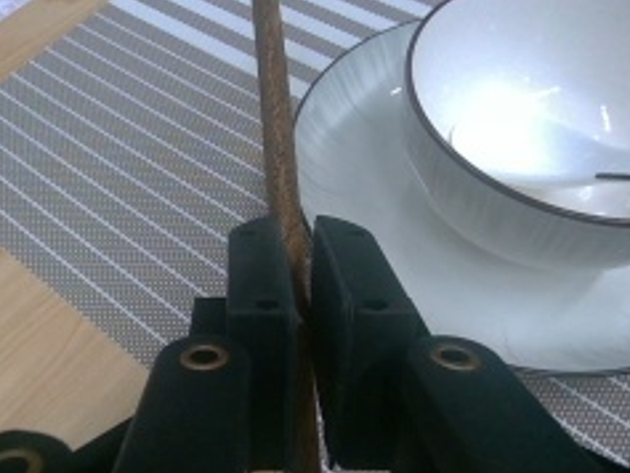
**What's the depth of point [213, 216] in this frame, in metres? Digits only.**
0.25

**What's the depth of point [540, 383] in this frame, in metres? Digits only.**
0.22

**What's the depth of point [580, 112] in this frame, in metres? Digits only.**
0.24

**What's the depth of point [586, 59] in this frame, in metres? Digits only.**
0.23

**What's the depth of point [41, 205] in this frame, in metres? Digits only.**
0.26

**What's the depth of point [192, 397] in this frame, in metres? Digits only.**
0.06

